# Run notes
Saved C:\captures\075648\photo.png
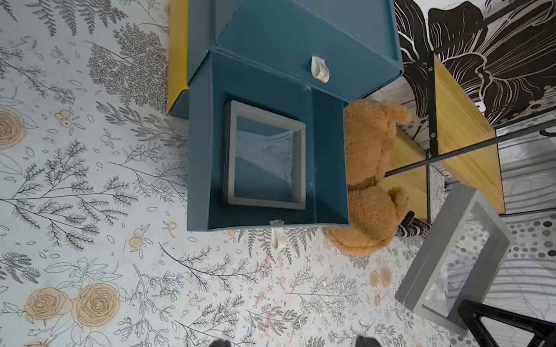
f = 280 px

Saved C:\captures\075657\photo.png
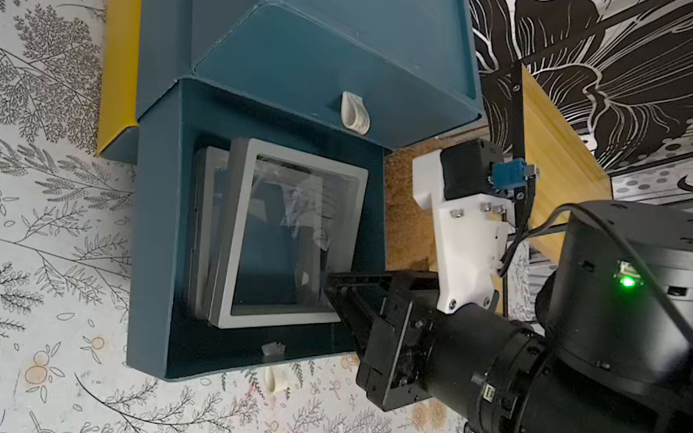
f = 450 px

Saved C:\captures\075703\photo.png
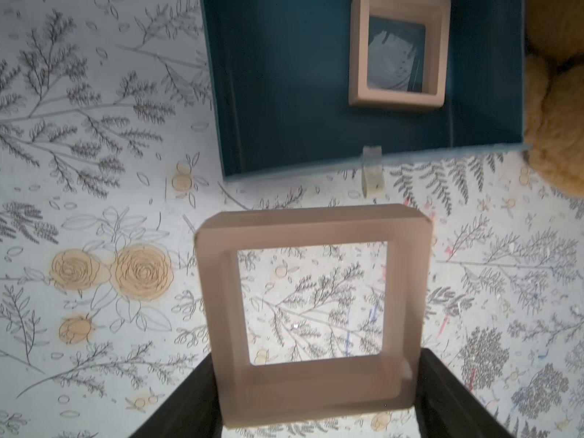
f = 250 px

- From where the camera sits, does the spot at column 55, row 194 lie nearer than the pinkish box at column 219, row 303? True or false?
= False
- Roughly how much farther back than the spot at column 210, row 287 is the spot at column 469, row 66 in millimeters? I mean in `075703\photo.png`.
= 104
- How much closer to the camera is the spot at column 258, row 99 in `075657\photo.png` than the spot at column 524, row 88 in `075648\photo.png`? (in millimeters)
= 310
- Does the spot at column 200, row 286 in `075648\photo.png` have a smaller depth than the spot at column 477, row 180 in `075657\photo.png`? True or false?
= False
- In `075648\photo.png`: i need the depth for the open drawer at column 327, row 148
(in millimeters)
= 382
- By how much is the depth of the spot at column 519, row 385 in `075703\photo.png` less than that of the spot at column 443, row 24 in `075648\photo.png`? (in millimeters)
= 285
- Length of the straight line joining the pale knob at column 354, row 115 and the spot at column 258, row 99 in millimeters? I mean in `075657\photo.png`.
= 59
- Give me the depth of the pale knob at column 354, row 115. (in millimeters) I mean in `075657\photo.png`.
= 278
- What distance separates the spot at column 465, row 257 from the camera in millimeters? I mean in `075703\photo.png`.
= 211
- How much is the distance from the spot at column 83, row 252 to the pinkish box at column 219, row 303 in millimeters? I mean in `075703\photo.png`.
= 158
